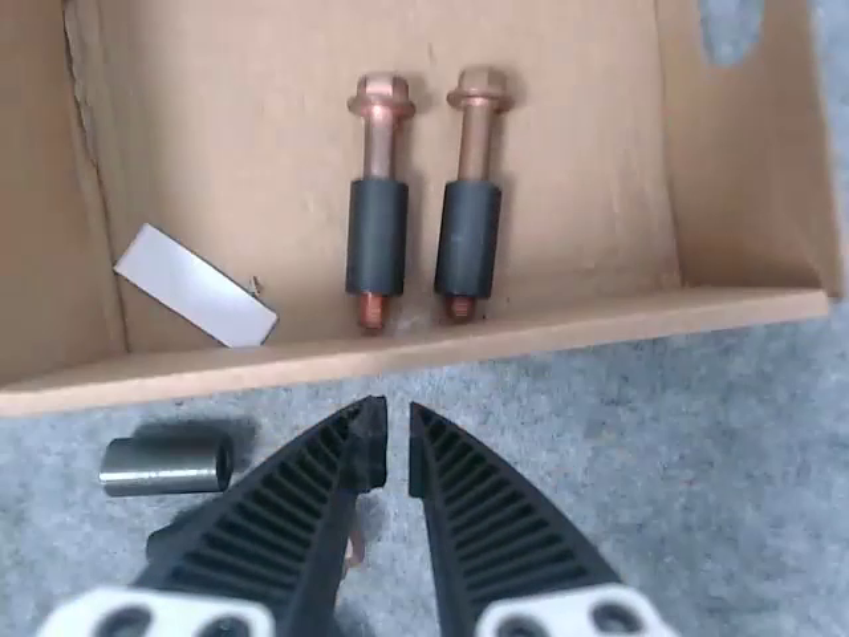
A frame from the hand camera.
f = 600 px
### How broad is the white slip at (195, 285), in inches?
0.7in.

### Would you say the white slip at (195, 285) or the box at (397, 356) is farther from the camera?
The white slip.

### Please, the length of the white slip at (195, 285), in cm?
5.1cm.

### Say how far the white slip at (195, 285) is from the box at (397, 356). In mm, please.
93mm.

